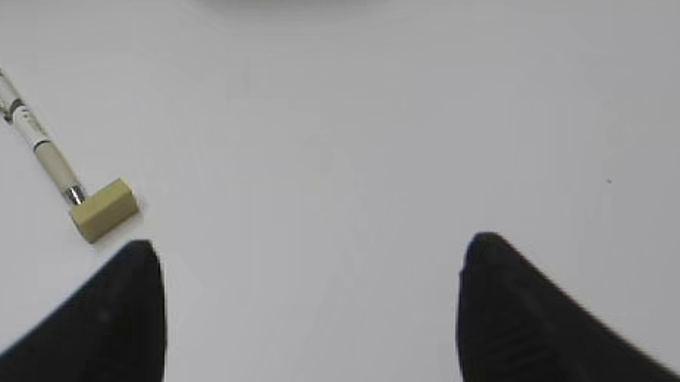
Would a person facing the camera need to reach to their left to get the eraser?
no
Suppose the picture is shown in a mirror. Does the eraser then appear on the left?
no
